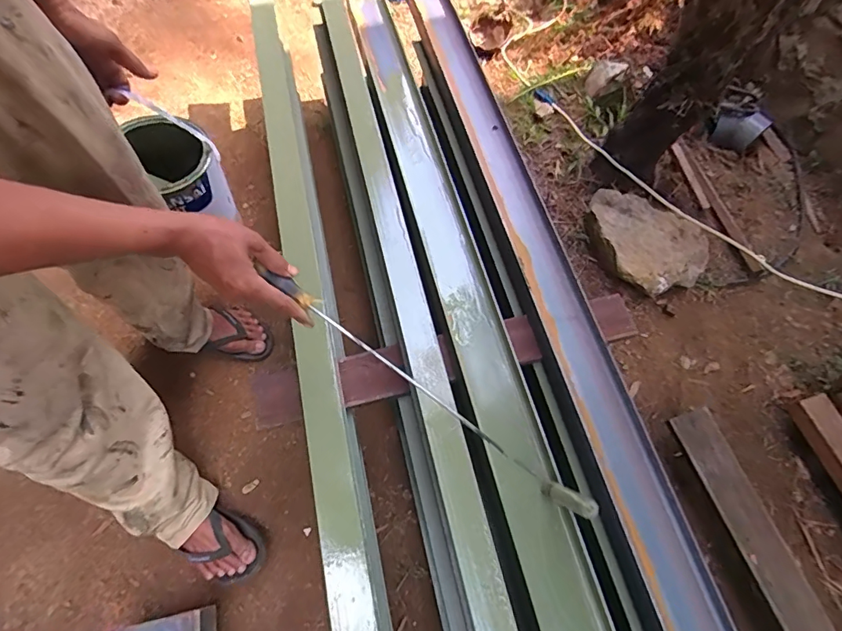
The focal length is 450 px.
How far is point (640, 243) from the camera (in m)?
1.13
